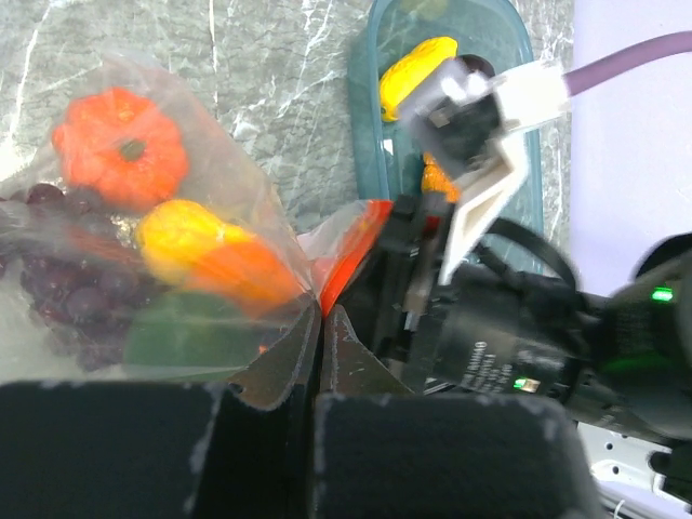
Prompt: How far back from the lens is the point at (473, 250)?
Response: 0.177 metres.

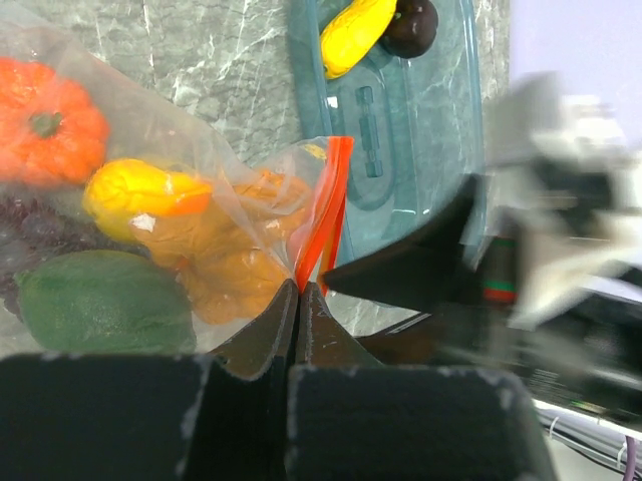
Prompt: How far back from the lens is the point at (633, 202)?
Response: 0.113 metres.

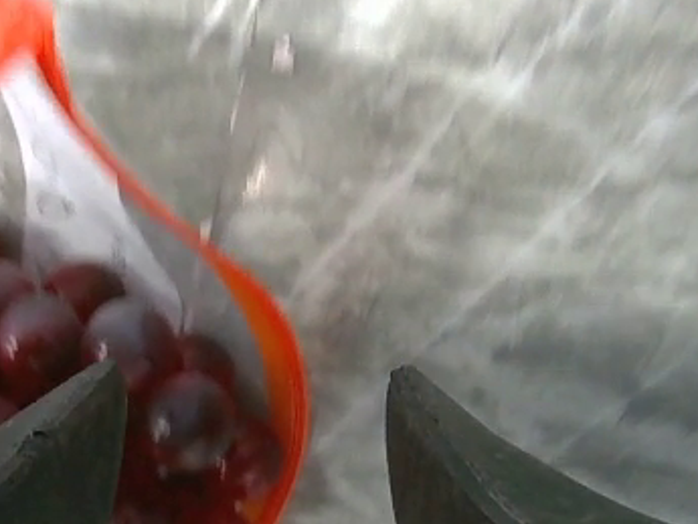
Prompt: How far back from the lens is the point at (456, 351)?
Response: 0.173 metres.

